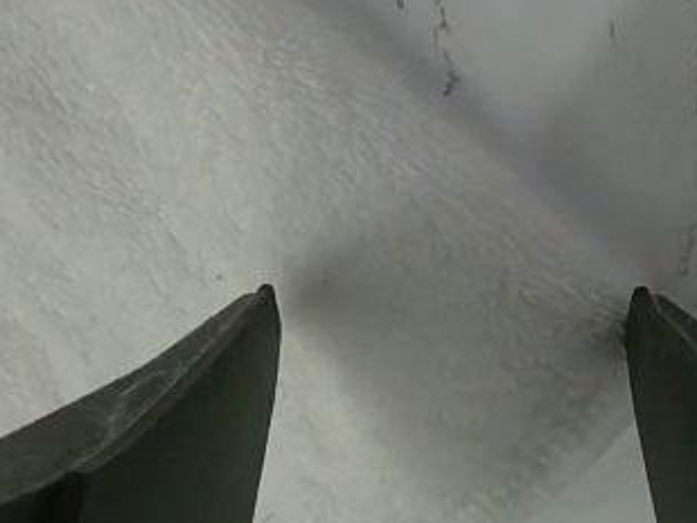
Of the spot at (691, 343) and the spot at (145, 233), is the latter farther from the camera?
Yes
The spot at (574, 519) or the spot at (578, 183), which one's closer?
The spot at (578, 183)
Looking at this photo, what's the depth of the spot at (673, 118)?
~13 cm
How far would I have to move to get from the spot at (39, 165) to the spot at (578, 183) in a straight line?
~10 cm
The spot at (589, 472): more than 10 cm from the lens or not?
Yes
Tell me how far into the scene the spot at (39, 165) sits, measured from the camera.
~18 cm
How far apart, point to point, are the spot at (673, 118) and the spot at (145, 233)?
~10 cm
